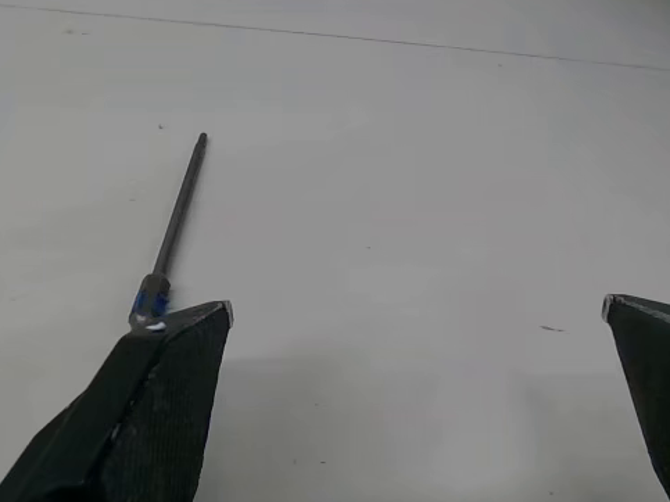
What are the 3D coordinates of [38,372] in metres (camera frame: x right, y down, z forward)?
(-0.067, 0.028, 0.126)

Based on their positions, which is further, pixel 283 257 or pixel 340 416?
pixel 283 257

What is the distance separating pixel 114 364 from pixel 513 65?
300mm

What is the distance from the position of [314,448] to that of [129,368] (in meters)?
0.06

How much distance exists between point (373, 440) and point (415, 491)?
1.4 centimetres

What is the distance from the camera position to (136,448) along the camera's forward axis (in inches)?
2.53

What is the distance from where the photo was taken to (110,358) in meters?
0.07

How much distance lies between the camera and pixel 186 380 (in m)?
0.08

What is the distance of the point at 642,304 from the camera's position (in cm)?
9.0

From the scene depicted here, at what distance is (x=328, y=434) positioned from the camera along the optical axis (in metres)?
0.12

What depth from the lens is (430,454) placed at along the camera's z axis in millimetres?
122

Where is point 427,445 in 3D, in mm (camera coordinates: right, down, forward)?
(22, 45, 124)

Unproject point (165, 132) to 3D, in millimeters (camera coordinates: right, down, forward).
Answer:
(-62, -43, 204)

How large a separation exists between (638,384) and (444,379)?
55 mm

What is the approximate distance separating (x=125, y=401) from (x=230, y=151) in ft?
0.48

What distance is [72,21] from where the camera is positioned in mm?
263

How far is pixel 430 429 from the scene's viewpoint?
4.98 inches

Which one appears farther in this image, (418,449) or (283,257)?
(283,257)

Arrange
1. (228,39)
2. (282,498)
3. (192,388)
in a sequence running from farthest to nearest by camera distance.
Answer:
1. (228,39)
2. (282,498)
3. (192,388)

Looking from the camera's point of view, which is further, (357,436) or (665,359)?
(357,436)

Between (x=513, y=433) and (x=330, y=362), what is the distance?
4.7 centimetres

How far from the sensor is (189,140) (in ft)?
0.67

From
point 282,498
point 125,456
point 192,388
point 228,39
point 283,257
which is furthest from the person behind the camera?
point 228,39
